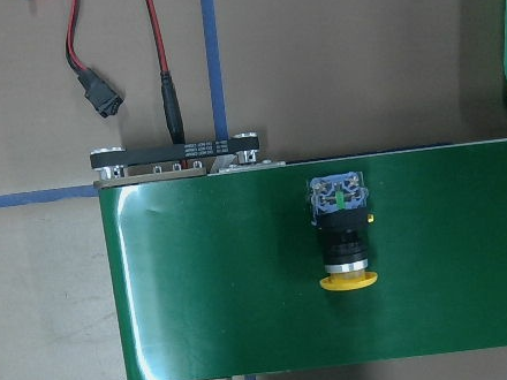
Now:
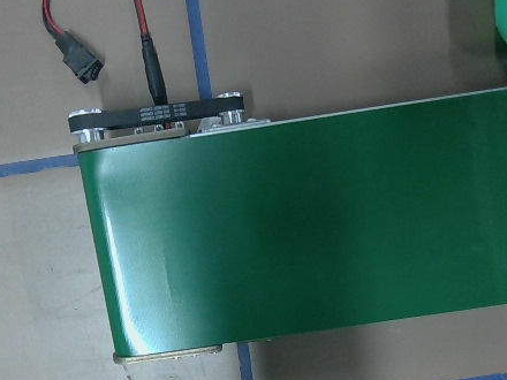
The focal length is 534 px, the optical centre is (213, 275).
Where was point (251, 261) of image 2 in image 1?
[263, 298]
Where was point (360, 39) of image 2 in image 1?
[372, 83]
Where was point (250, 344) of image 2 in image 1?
[258, 377]
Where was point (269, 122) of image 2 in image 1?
[283, 164]
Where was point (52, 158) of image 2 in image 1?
[70, 188]
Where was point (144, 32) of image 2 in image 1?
[164, 70]
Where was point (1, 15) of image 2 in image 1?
[26, 50]
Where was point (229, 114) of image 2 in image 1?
[245, 154]
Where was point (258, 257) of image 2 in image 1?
[270, 294]
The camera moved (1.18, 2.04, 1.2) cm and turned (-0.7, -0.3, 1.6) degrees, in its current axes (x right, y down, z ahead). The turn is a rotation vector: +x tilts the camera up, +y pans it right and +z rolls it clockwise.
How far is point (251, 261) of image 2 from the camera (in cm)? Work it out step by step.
Match in image 1: (263, 298)
Lens distortion: small
With the camera's turn undone = (263, 298) rotated by (0.7, 0.3, -1.6) degrees = (266, 290)
Parallax in y = 290 - 261 = 29 px
Pixels from centre = 290 - 275 = 15 px
Depth = (focal length × move down - pixels from centre × move ahead) / parallax = (534 × 2.04 - 15 × 1.2) / 29 = (1089.36 - 18) / 29 = 1071.36 / 29 = 36.9 cm
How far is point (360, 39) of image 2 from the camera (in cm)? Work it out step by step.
Match in image 1: (372, 83)
Lens distortion: small
With the camera's turn undone = (372, 83) rotated by (0.7, 0.3, -1.6) degrees = (370, 71)
Parallax in y = 71 - 39 = 32 px
Pixels from centre = 71 - 275 = -204 px
Depth = (focal length × move down - pixels from centre × move ahead) / parallax = (534 × 2.04 - (-204) × 1.2) / 32 = (1089.36 - (-244.8)) / 32 = 1334.16 / 32 = 41.7 cm
